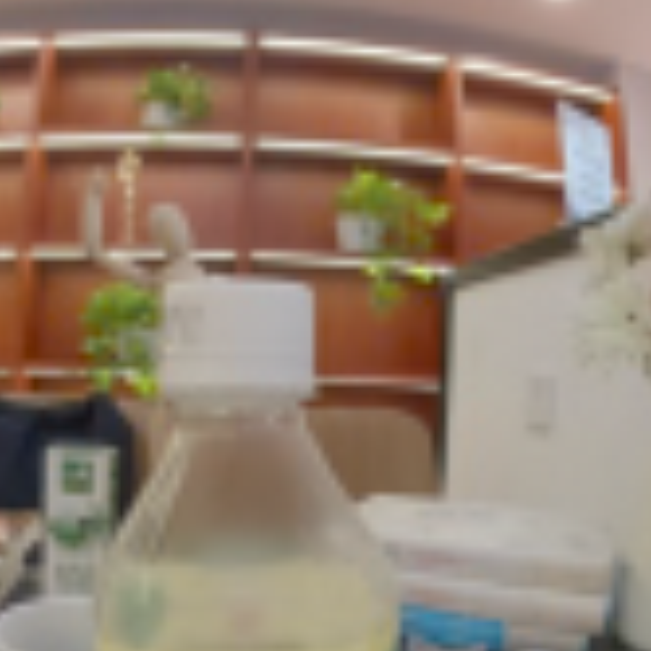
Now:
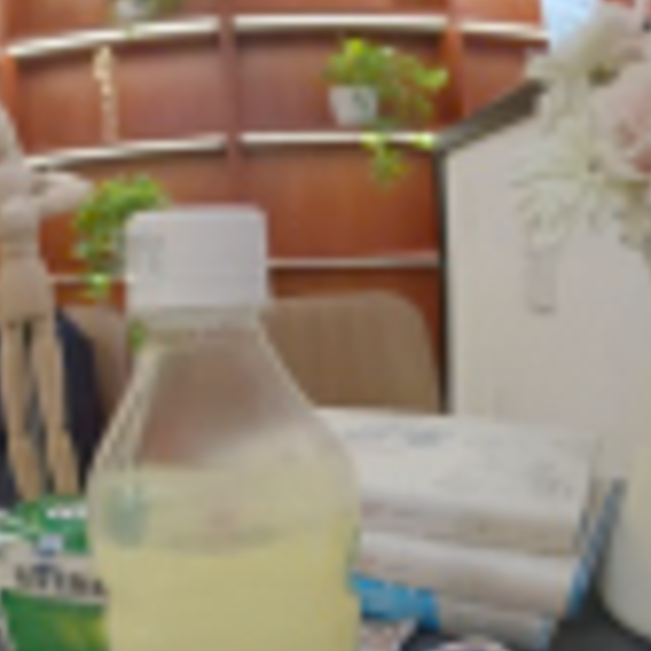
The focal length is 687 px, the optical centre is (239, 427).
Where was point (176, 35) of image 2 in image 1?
[200, 147]
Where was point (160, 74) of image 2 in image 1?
[180, 184]
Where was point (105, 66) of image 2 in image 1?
[130, 169]
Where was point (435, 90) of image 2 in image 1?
[436, 225]
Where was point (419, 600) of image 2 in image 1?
[490, 629]
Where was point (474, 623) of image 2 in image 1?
[530, 645]
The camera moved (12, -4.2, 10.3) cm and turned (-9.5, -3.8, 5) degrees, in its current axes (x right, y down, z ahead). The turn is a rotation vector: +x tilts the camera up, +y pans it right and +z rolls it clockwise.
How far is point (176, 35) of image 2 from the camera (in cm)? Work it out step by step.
In image 1: (200, 147)
Lens distortion: too large to triangulate
Depth by eye ≈ 210.0 cm
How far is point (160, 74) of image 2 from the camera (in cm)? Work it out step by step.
In image 1: (180, 184)
Lens distortion: too large to triangulate
Depth by eye ≈ 221.1 cm
